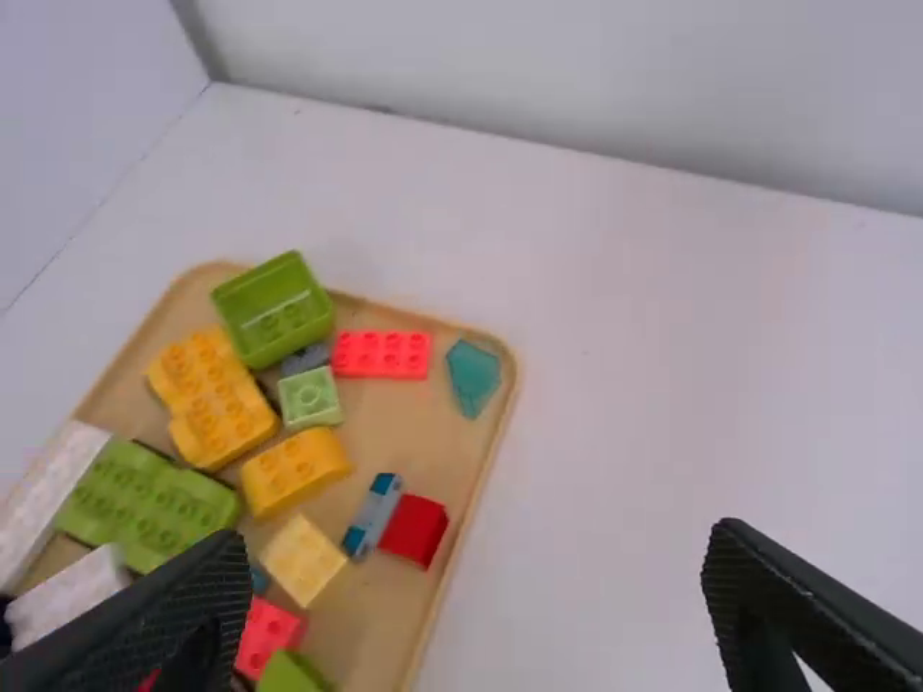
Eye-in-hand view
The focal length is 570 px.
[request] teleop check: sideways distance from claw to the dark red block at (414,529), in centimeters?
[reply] Roughly 3.2 centimeters to the left.
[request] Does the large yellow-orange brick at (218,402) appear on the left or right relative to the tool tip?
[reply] Left, no doubt.
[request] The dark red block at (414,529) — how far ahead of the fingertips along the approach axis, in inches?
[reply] Estimated 6.1 inches.
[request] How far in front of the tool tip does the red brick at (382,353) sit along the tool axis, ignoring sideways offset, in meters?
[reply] Close to 0.264 meters.
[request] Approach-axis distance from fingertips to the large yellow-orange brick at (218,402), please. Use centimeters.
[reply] Estimated 22.9 centimeters.
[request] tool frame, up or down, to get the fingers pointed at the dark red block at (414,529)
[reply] For pointing at the dark red block at (414,529), the required vertical shift in gripper coordinates is down.
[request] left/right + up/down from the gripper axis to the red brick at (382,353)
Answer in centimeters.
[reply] Aligning the claw with the red brick at (382,353) in the gripper's frame takes 6.1 centimeters to the left and 9.3 centimeters down.
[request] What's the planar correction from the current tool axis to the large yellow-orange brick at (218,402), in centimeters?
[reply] Go 15.9 centimeters to the left and 11.0 centimeters down.
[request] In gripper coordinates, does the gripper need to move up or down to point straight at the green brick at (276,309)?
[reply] To aim directly at the green brick at (276,309), the end effector must shift, in its own frame, down.
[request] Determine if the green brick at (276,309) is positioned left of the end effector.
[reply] yes
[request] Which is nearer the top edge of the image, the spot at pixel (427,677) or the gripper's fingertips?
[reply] The gripper's fingertips are closer to the top edge than the spot at pixel (427,677).
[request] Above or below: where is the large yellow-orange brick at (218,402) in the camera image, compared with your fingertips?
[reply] The large yellow-orange brick at (218,402) appears above the fingertips in the camera image.
